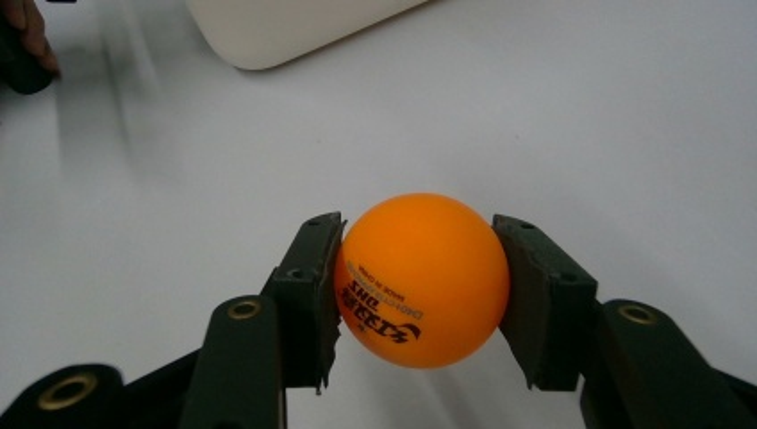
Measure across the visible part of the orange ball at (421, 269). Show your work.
True span ≈ 3.6 cm
Edges: (421, 193), (421, 367)
Span in the image = 367 − 193 = 174 px
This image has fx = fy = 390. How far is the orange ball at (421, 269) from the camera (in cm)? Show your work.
Depth = focal length × true span ÷ span in the image = 390 × 3.6 ÷ 174 = 8.1 cm
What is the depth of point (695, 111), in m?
0.19
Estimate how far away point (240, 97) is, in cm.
24.5
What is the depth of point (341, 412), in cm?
13.9
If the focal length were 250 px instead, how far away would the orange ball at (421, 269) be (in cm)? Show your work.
Depth = focal length × true span ÷ span in the image = 250 × 3.6 ÷ 174 = 5.2 cm
